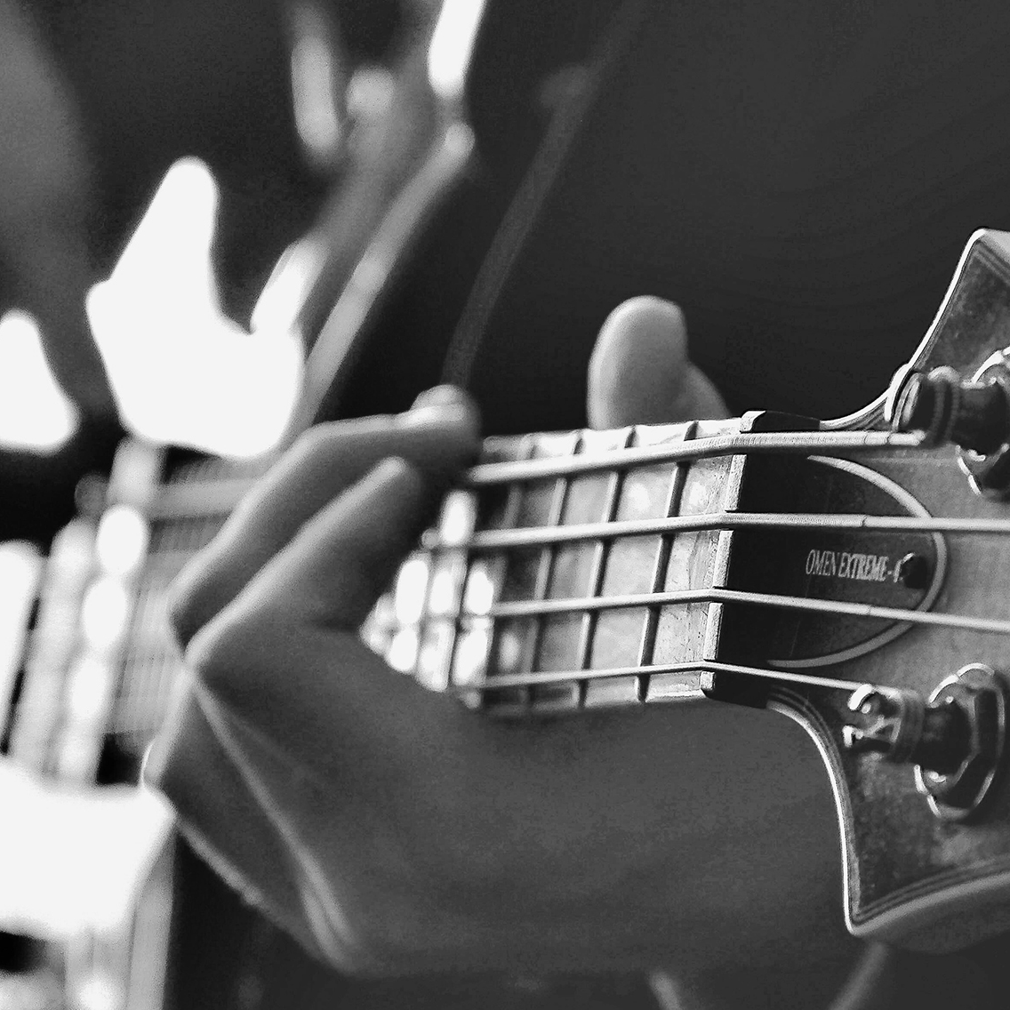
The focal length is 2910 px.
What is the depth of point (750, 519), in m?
0.653
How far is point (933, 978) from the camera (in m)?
0.692
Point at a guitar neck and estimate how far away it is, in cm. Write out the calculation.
Location: (476, 581)
Edges: (29, 640), (923, 541)
Apparent span = sqrt((923 - 29)^2 + (640 - 541)^2) = 899 px
True span ≈ 23.9 cm
Depth = focal length * true span / apparent span = 2910 * 23.9 / 899 = 77.4 cm
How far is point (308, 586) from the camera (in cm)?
80.8
